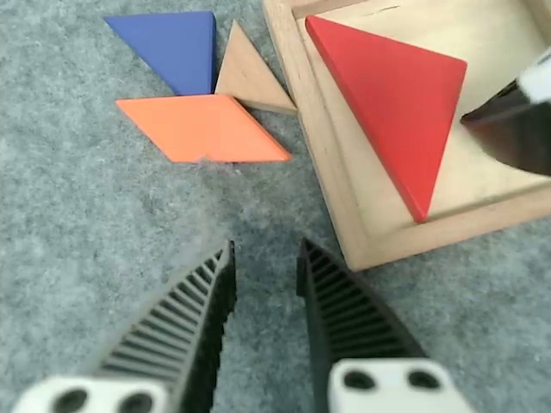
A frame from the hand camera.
(1) Which object has the greater depth, pixel <124, 32> or pixel <499, 375>?
Solution: pixel <124, 32>
(2) From this vantage point, how far off is pixel <70, 166> (centimetres)?
Solution: ~15.3 cm
(3) Depth to pixel <218, 129>, please. Measure in centimetres.
Solution: ~14.5 cm
(4) Depth reading at pixel <29, 144> (centimetres)?
Solution: ~15.6 cm
(5) Let me know the depth of pixel <497, 196>. Measure in centimetres.
Solution: ~14.3 cm
(6) Any idea how far pixel <120, 26> is from pixel <29, 144> (centimetres)?
Solution: ~6.0 cm
